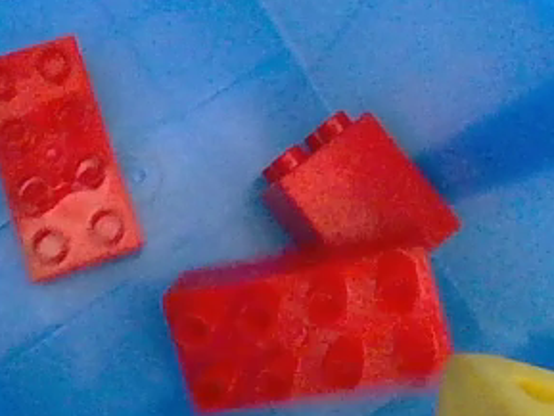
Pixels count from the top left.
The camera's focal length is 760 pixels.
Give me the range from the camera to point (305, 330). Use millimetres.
186 millimetres
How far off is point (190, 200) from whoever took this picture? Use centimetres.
22.4 centimetres
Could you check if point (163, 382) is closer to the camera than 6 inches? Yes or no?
no
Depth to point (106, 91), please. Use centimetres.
22.3 centimetres
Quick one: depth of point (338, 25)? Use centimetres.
20.5 centimetres
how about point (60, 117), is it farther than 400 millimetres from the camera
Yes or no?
no
